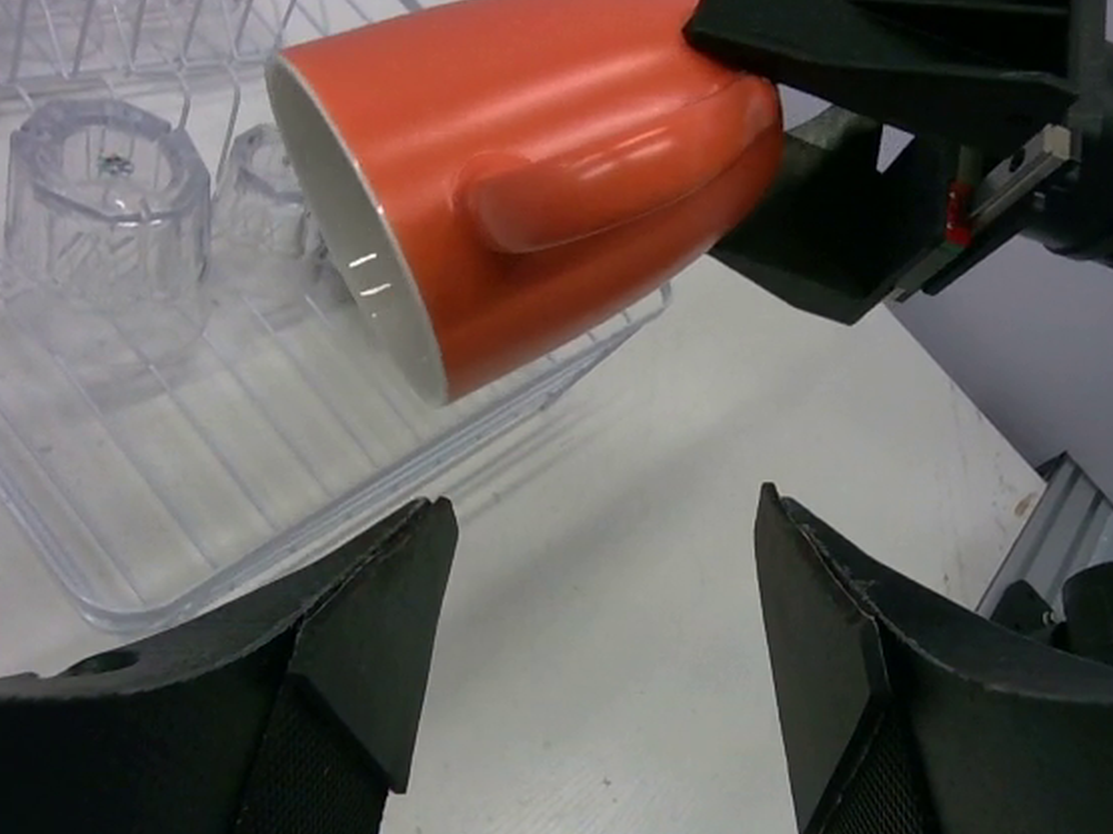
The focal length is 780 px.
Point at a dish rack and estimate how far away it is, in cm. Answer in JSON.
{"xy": [167, 485], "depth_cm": 36.3}
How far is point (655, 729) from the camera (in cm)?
41.4
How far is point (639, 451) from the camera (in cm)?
50.8
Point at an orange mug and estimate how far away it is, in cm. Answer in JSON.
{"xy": [517, 159], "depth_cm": 14.3}
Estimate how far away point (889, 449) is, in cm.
63.4
